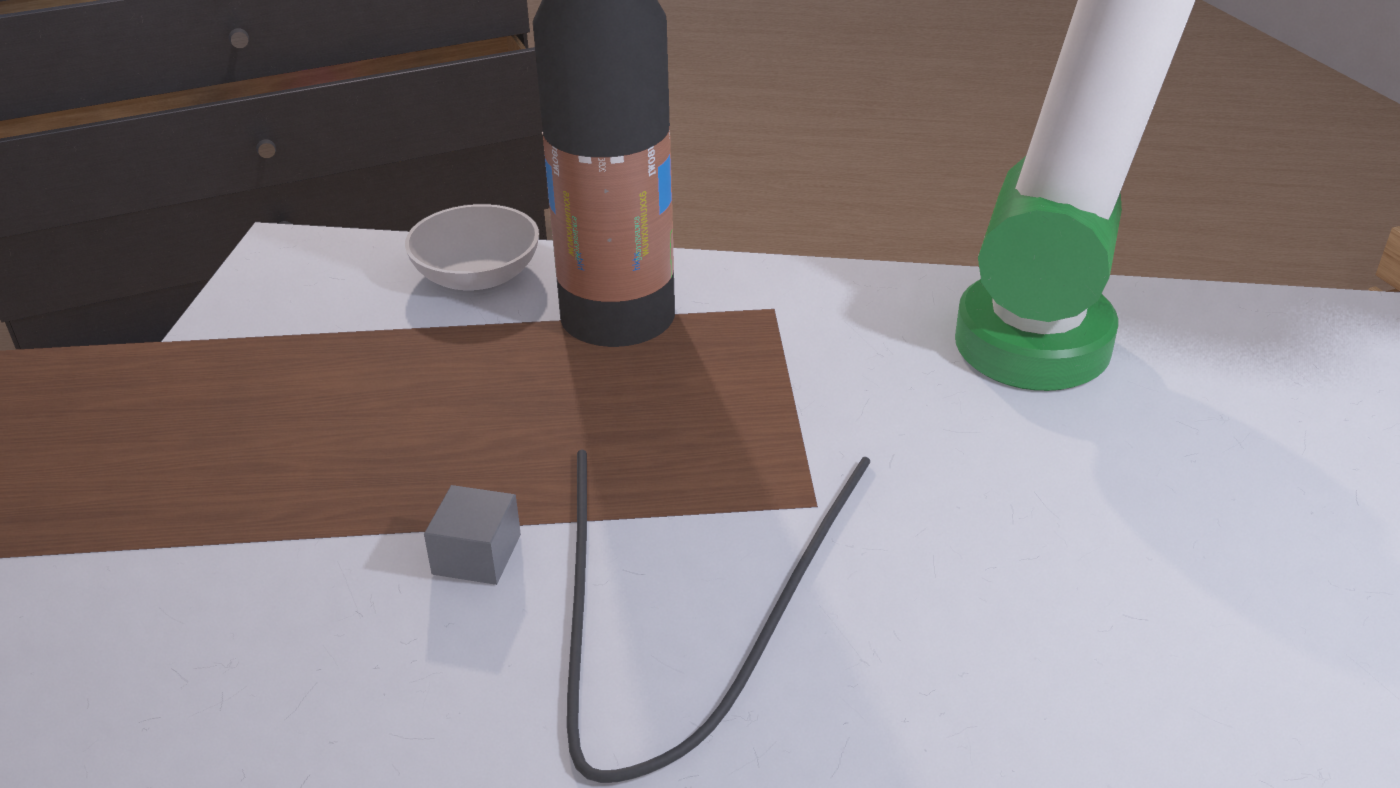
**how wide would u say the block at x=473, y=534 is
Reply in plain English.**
About 5.5 centimetres across.

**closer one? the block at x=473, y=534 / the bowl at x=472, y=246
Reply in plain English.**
Should be the block.

